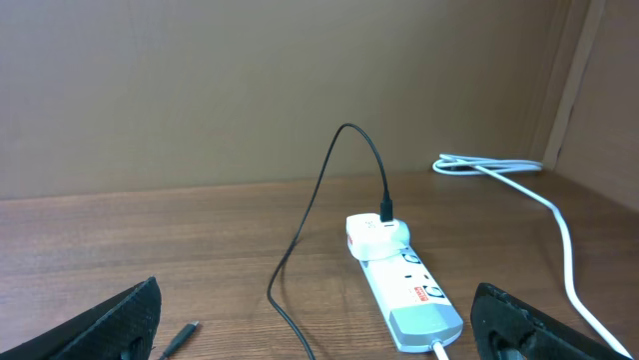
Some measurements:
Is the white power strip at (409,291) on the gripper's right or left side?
right
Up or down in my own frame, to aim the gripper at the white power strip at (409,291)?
down
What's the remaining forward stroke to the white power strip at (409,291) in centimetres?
17.5 centimetres
